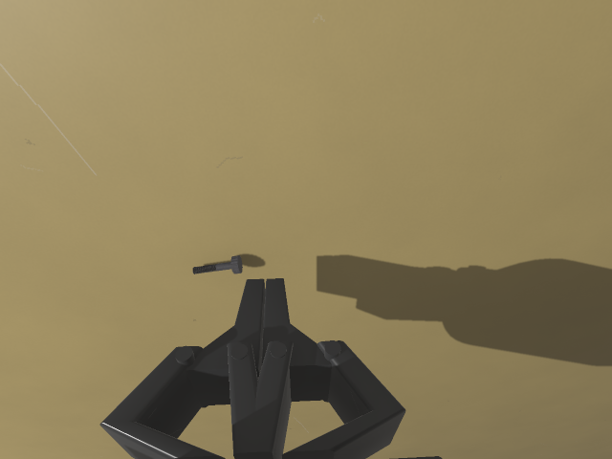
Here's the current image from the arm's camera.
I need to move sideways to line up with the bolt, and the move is 0.02 metres left.
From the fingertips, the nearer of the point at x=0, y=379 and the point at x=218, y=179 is the point at x=218, y=179.
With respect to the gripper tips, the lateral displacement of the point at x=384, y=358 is 0.06 metres right.
